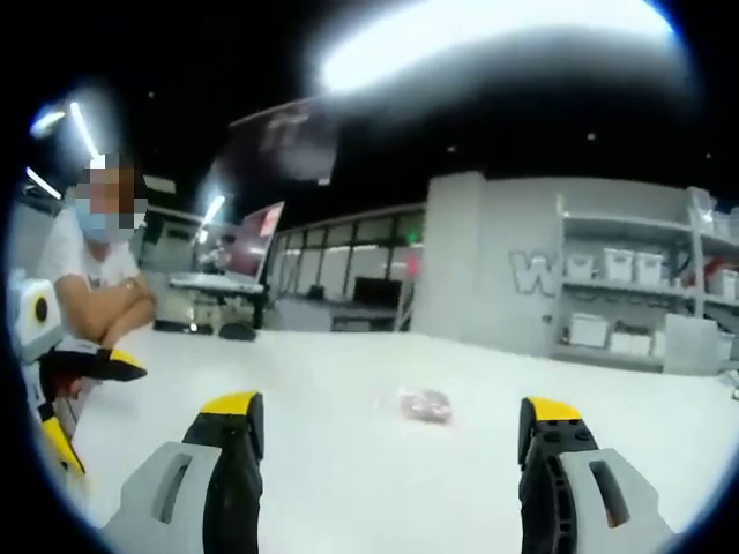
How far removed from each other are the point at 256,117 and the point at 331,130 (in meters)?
0.404

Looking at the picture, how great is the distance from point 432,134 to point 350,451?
2987 mm

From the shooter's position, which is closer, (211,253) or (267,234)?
(267,234)

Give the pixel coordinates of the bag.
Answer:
[424,404]

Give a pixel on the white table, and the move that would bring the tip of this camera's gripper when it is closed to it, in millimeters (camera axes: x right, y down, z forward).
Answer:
[346, 462], offset (-48, 116, 66)

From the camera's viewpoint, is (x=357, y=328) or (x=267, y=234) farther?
(x=357, y=328)

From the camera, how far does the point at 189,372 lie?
27.2 cm

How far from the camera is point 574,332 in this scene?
5.582 feet

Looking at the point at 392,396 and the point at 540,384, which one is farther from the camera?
the point at 540,384

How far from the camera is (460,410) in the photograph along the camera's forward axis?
0.351m

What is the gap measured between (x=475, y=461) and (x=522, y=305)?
2559 mm

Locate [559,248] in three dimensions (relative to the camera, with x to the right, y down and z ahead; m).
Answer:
(1.439, -0.319, 1.632)

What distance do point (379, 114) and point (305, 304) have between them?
2.238 m

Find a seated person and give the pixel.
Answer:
(98, 289)

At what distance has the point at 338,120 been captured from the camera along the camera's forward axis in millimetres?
595

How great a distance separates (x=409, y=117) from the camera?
2199 millimetres

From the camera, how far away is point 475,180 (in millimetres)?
2749

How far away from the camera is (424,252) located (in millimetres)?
3016

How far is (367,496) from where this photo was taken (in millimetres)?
147

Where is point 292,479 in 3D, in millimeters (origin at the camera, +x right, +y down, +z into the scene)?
(-78, 163, 149)
